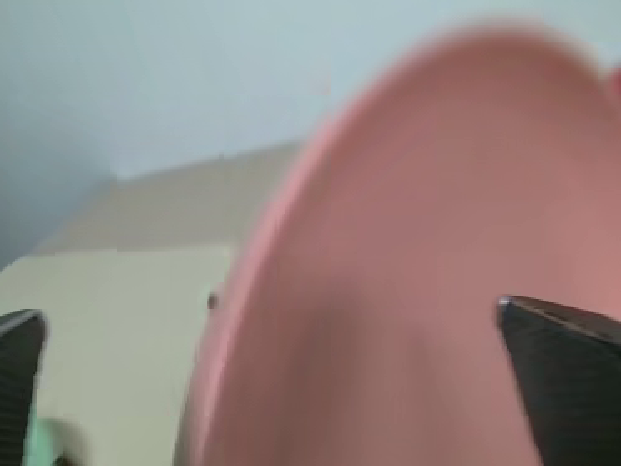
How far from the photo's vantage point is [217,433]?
8.5 cm

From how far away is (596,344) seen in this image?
3.21 inches

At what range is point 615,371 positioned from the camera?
78 mm

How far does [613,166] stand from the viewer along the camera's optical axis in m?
0.187

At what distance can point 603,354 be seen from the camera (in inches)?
3.14

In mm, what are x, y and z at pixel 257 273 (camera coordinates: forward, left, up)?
(91, 7, -6)

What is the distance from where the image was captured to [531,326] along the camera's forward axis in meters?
0.098

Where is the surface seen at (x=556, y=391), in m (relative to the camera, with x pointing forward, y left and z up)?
(0.090, -0.032, -0.021)

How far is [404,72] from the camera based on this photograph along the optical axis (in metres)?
0.113

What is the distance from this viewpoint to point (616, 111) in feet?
0.614

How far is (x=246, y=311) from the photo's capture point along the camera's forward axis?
8.9 cm

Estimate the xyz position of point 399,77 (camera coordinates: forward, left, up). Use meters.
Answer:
(0.112, -0.014, 0.025)
